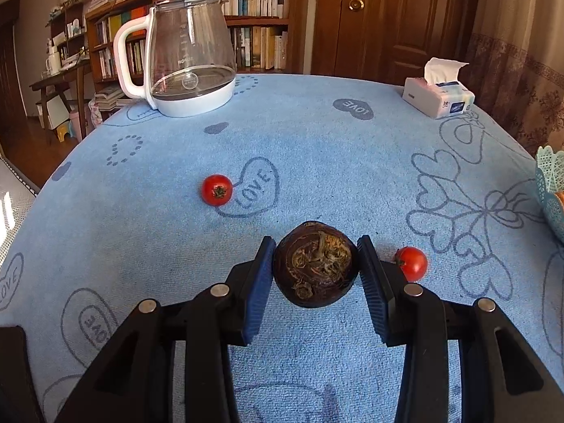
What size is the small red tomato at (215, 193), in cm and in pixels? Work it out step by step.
Real size ≈ 2.8 cm
Edges: (213, 205), (220, 174)
Apparent size = √((220 − 213)² + (205 − 174)²) = 32 px
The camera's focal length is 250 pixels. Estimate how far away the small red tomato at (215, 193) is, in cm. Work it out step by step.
Depth = focal length × real size ÷ apparent size = 250 × 2.8 ÷ 32 = 21.9 cm
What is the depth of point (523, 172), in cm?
30.2
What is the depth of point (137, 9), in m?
1.00
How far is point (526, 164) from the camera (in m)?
0.32
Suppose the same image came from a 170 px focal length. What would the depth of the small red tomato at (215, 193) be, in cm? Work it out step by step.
Depth = focal length × real size ÷ apparent size = 170 × 2.8 ÷ 32 = 14.9 cm
